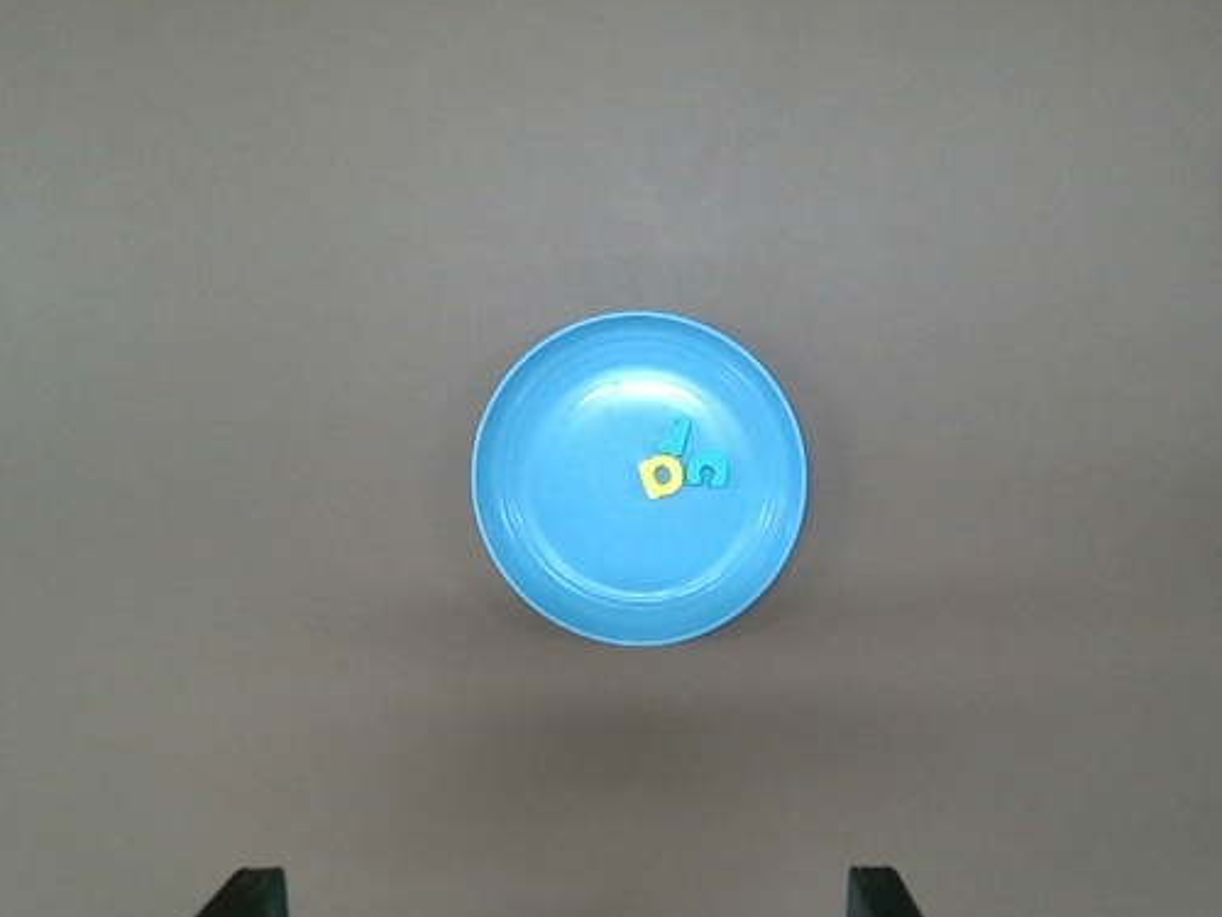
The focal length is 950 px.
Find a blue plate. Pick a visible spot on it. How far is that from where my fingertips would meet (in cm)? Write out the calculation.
Where the fingertips would meet: pixel (571, 887), depth ≈ 16.4 cm
Blue plate: pixel (636, 458), depth ≈ 57.2 cm
Forward = object depth - fingertip depth = 57.2 - 16.4 = 40.8 cm
Right of the fingertips ≈ 1.4 cm
Down from the fingertips ≈ -10.5 cm
Distance = √(forward² + right² + down²) = √(40.8² + 1.4² + (-10.5)²) = 42.2 cm
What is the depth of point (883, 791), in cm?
59.7
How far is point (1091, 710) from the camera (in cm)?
58.5
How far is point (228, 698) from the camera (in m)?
0.610
